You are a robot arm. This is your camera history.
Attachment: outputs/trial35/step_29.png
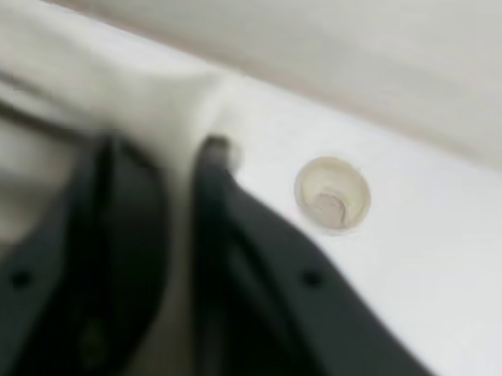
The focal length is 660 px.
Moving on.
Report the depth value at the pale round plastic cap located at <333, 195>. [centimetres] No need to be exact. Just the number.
59
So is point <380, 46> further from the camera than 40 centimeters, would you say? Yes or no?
yes
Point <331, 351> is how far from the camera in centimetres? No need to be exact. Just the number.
7
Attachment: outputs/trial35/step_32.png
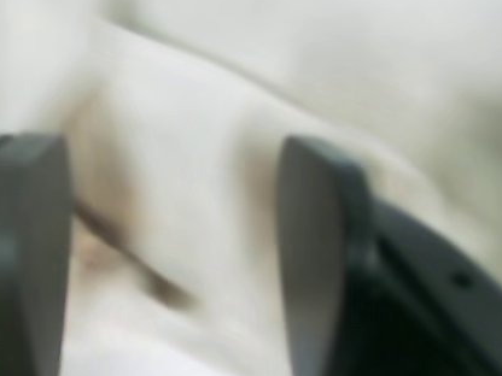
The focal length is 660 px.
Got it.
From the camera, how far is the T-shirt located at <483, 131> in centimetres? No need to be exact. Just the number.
20
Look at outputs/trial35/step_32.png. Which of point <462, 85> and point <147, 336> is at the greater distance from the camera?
point <147, 336>
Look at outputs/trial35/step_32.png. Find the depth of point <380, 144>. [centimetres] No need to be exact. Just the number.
21
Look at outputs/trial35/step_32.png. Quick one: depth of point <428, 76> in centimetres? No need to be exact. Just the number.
21
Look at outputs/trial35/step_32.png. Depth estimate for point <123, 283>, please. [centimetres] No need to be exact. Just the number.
24
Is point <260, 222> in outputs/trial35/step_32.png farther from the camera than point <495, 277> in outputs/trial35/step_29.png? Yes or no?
no
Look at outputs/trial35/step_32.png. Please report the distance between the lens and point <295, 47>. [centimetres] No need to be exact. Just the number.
23
